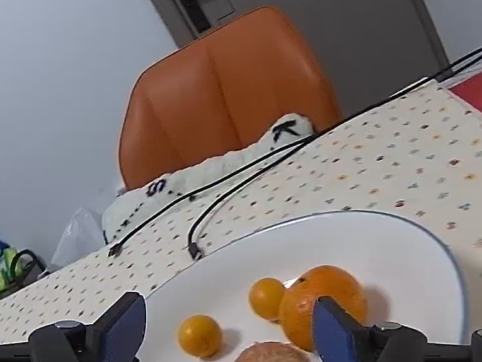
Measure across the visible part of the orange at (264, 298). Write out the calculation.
Physical size ≈ 2.2 cm
Edges: (260, 316), (271, 278)
Apparent size = sqrt((271 - 260)^2 + (316 - 278)^2) = 40 px
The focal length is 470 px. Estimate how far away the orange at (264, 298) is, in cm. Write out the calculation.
Distance from the camera = focal length * physical size / apparent size = 470 * 2.2 / 40 = 25.9 cm
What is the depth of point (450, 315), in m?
0.154
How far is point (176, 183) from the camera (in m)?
0.846
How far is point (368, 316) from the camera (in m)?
0.220
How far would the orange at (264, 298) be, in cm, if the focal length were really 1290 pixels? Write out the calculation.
Distance from the camera = focal length * physical size / apparent size = 1290 * 2.2 / 40 = 71.0 cm
